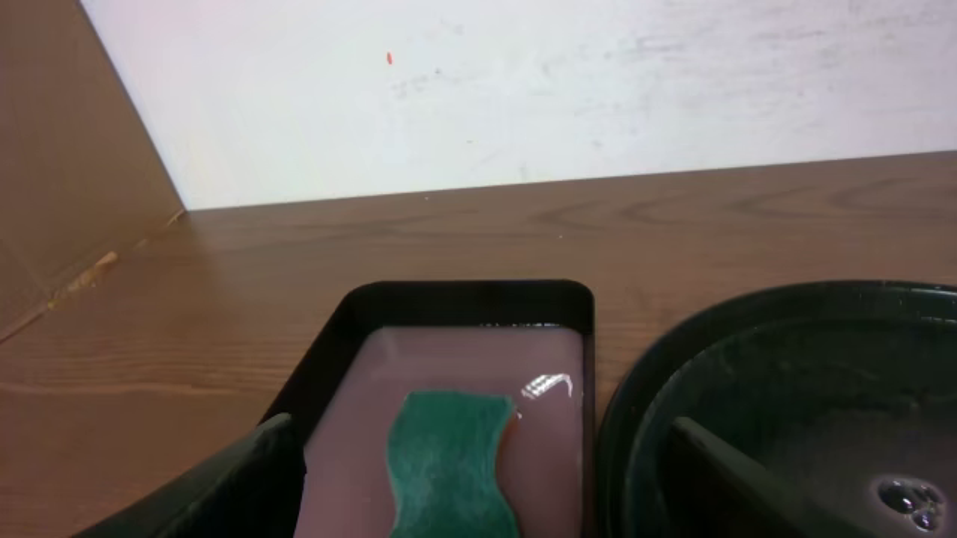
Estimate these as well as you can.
How far is it, along the gripper's heading, from the fingertips to the dark maroon rectangular tray at (x=449, y=351)? [cm] Roughly is fine.
23
What advance is still needed to bring the fingertips level with the large round black tray at (x=778, y=307)? [cm] Roughly is fine.
22
Give the lateral move that would center the gripper on the large round black tray at (x=778, y=307). [cm] Roughly is fine. Count right as positive.
21
